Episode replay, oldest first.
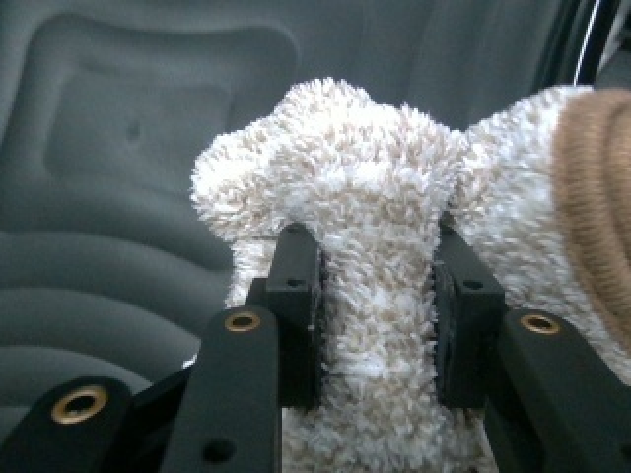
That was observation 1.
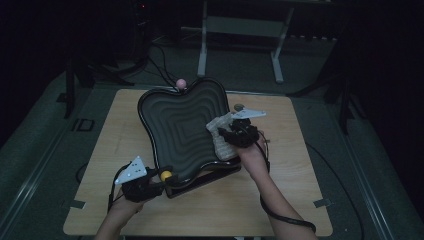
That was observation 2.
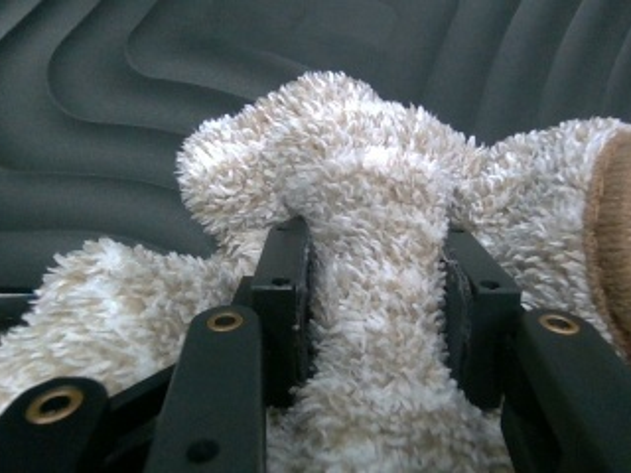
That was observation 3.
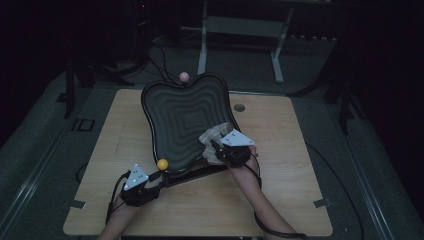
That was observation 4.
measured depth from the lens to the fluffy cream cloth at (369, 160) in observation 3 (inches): 3.8
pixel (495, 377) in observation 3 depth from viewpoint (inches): 2.9
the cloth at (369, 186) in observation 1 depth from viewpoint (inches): 3.6
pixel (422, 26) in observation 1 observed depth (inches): 5.3
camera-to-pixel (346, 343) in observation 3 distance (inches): 3.2
